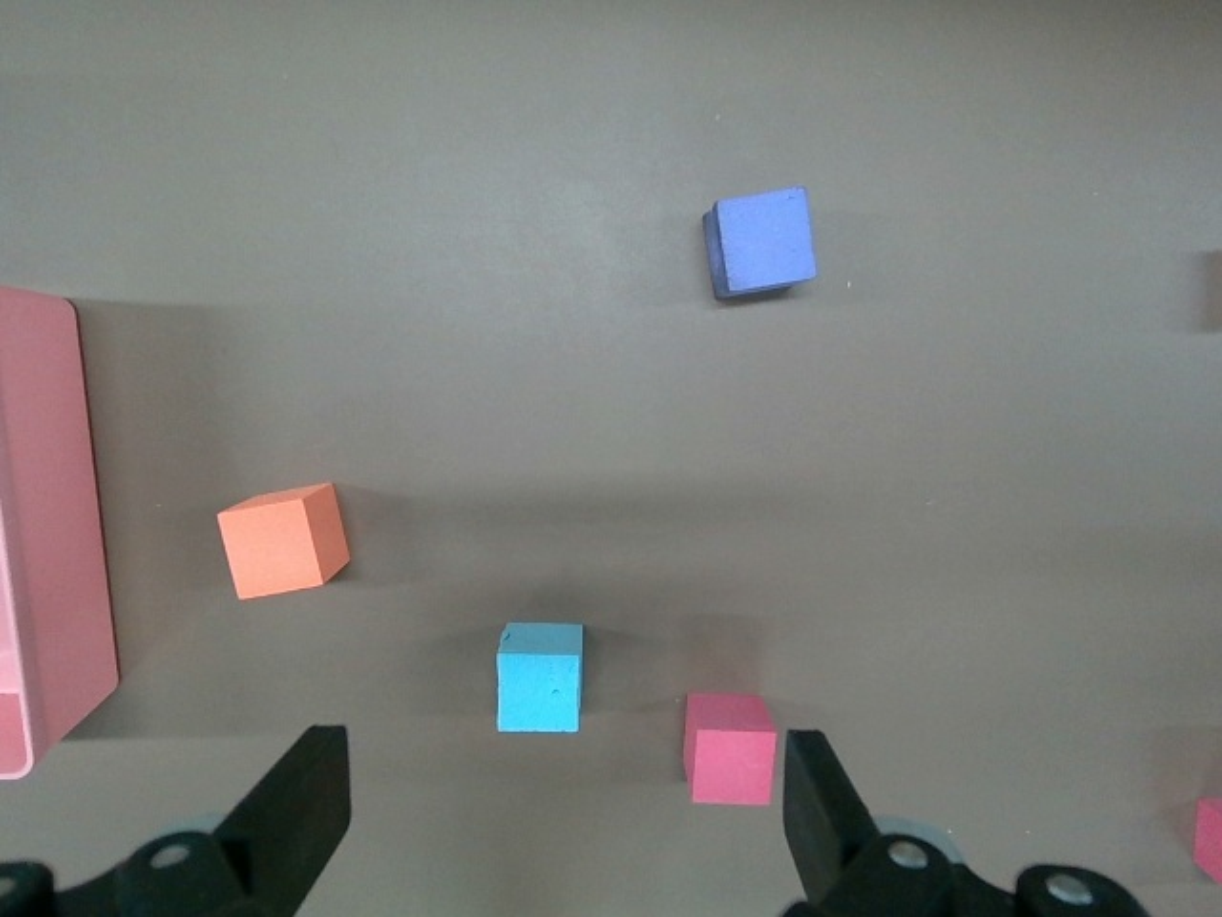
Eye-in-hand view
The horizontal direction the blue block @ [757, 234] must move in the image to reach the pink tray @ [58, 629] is left.
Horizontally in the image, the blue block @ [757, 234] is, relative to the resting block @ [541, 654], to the right.
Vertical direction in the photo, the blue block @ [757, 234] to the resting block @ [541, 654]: down.
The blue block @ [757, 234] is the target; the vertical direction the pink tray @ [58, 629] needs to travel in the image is up.
